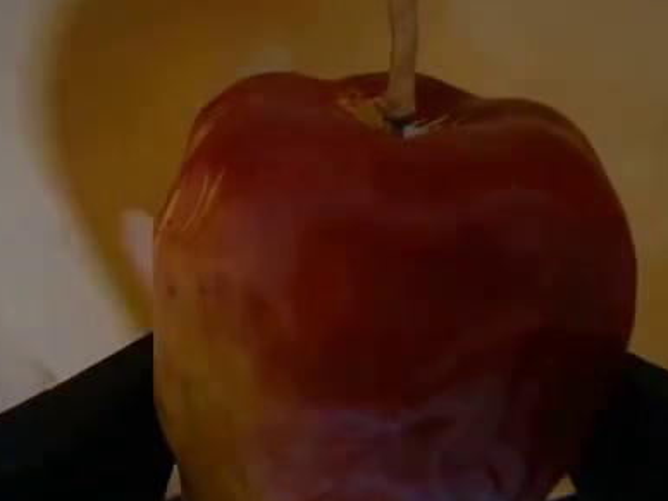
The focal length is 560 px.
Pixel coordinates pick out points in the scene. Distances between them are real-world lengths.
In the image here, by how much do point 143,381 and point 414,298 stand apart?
43mm

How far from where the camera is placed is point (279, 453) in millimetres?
67

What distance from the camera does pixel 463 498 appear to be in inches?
2.86

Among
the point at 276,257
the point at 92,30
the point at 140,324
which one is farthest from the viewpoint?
the point at 140,324

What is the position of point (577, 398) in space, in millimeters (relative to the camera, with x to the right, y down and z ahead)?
(33, 20, 76)

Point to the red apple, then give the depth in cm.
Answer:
(396,314), 6.3 cm

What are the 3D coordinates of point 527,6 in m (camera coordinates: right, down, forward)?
(0.058, -0.074, 0.169)

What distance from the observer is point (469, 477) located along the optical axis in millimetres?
72

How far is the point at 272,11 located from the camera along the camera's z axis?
16.7 centimetres

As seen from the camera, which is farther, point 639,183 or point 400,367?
point 639,183

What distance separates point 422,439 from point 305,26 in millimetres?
138

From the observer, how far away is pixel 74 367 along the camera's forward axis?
0.685 ft

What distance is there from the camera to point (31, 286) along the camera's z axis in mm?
197

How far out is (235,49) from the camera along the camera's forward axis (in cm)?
17.1

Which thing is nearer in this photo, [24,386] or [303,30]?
[303,30]

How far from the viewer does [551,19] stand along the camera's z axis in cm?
17.0

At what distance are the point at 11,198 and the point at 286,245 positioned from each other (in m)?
0.16
